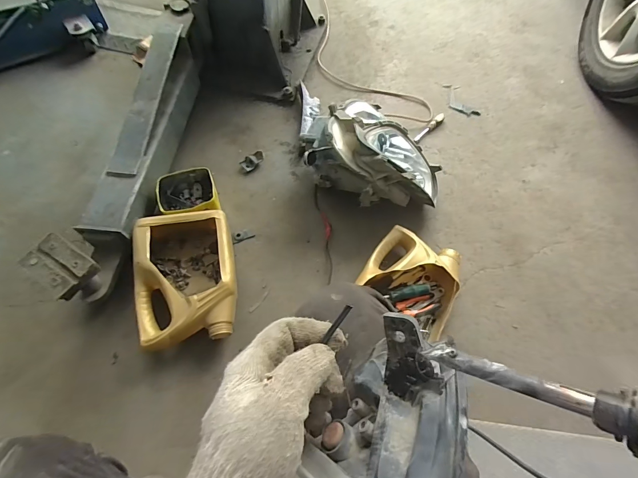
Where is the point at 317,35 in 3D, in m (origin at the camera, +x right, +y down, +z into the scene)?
(-0.007, -0.794, 1.293)

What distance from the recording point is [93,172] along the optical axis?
3.177ft

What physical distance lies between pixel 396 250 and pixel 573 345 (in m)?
0.467

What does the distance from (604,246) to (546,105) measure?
0.573 m

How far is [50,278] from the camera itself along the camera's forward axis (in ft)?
1.973

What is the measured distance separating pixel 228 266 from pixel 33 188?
2.270 feet

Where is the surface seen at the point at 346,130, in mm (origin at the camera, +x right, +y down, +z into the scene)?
(68, -262, 804)

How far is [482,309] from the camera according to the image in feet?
2.629

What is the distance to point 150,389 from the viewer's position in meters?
0.693

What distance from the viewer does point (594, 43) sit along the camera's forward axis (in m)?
1.207

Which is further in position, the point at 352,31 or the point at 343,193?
the point at 352,31

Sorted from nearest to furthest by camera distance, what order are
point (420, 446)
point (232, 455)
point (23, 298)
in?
point (232, 455)
point (420, 446)
point (23, 298)

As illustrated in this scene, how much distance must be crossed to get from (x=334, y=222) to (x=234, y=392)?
710mm

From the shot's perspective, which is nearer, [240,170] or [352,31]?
[240,170]

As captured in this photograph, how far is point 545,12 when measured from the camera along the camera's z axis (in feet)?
4.902

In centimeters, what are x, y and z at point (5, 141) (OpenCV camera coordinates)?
(-90.3, -28.1, 95.9)

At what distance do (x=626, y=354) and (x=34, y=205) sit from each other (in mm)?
1602

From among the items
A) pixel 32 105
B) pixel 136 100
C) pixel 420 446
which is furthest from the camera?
pixel 32 105

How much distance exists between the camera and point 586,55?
1.243 metres

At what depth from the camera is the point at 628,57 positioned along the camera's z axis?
1097 mm

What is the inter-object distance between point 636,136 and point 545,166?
382 millimetres

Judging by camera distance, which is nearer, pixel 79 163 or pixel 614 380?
pixel 614 380

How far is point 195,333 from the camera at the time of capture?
0.695 m
